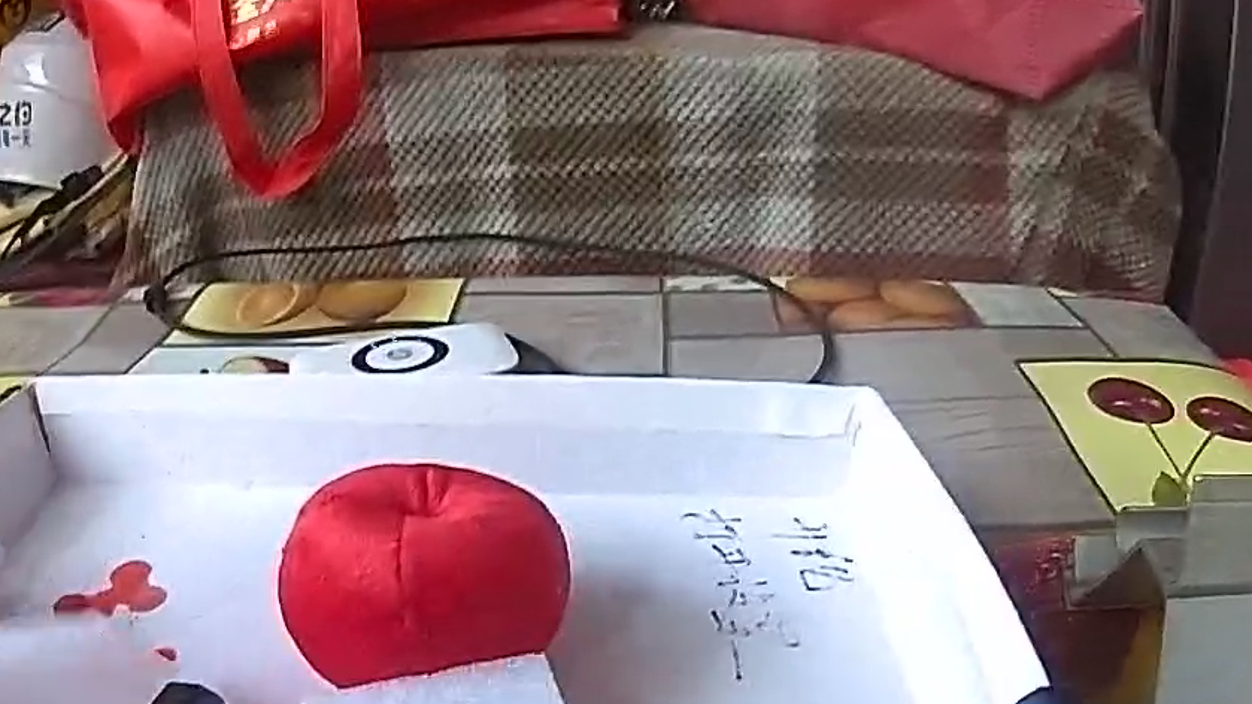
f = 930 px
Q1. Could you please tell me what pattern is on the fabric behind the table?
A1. A plaid pattern

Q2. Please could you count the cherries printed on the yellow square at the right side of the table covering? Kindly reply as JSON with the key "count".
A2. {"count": 2}

Q3. Does the red apple located at (423, 570) measure wider than 5 inches across? Yes or no?
A3. no

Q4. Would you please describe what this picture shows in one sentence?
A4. A rounded red object with a crease sits in a shallow white box with handwriting inside it, on a table covering printed with fruit, with plaid fabric and red bags behind.

